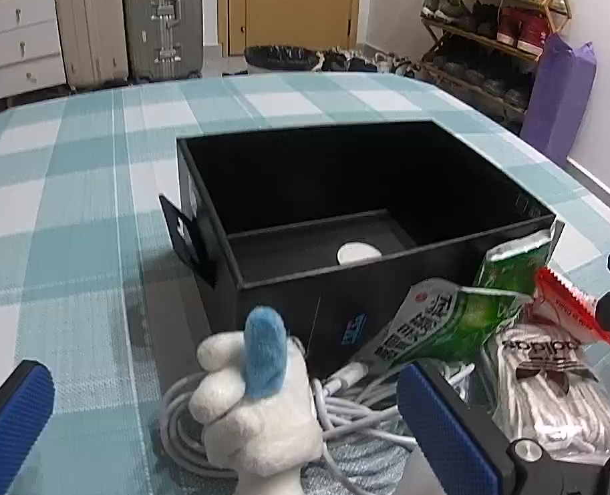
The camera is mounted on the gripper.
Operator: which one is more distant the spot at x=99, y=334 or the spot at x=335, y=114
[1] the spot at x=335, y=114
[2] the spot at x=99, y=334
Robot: [1]
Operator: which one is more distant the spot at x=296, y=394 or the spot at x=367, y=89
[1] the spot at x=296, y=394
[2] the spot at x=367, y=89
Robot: [2]
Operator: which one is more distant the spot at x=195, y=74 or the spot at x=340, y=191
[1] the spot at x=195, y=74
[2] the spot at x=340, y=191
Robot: [1]
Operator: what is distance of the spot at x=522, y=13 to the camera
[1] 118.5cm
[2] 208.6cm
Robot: [1]
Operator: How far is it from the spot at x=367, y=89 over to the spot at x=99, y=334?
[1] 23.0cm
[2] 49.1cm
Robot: [2]
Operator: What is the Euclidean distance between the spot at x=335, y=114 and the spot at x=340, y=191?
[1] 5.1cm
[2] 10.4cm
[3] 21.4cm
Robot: [3]
